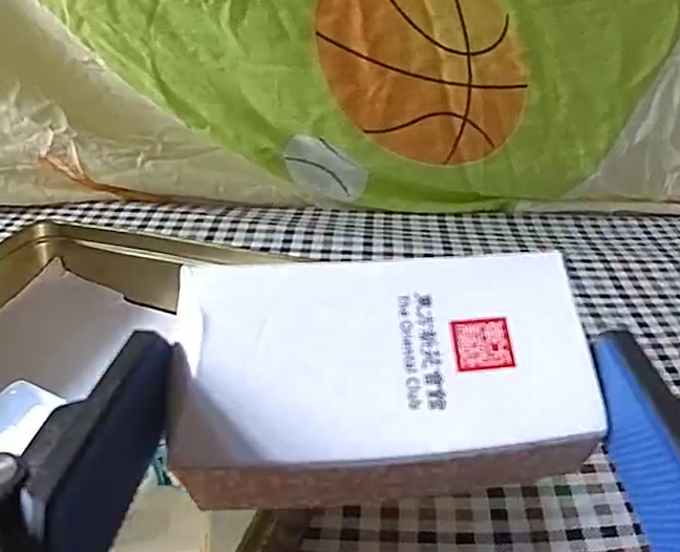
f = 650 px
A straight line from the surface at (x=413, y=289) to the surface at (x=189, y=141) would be 38 cm long.
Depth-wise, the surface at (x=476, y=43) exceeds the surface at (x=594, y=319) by 6 cm.
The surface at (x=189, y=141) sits 46 cm from the camera.
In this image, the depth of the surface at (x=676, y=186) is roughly 48 cm.
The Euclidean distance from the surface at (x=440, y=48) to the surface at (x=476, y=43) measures 3 cm.
